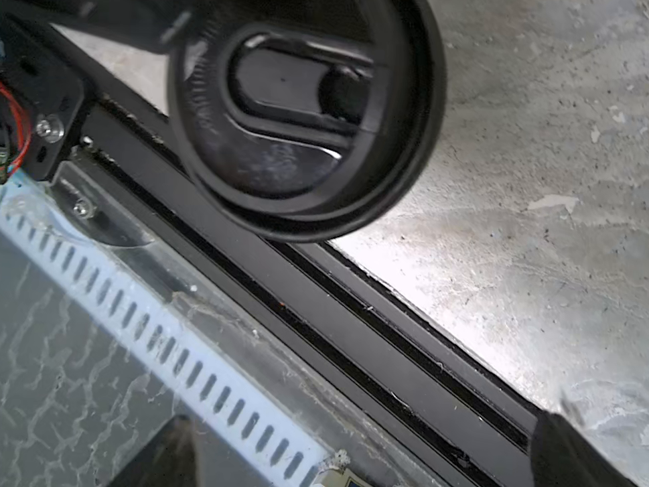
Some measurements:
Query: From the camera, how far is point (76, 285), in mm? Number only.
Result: 314
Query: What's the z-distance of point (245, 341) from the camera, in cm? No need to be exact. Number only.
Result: 28
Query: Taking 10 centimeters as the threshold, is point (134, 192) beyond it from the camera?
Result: yes
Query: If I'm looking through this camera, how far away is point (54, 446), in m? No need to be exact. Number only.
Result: 0.34
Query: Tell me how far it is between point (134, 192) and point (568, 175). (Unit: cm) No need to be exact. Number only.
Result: 25
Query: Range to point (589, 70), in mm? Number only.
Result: 196
